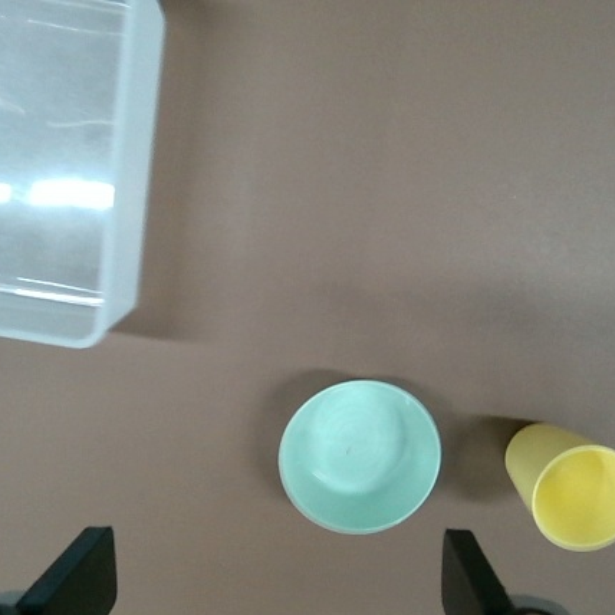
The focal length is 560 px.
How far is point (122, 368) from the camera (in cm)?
44.1
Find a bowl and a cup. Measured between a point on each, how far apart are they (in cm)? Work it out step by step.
Bowl: pixel (359, 454), depth ≈ 45.4 cm
Cup: pixel (575, 493), depth ≈ 41.4 cm
Difference in the image plane ≈ 16.0 cm
Depth difference = 45.4 - 41.4 = 4.0 cm
Distance = √(difference in the image plane² + depth difference²) = √(16.0² + 4.0²) = 16.5 cm
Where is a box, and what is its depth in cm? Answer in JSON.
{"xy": [9, 216], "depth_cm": 41.7}
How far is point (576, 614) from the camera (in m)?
0.489
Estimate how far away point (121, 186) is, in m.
0.335
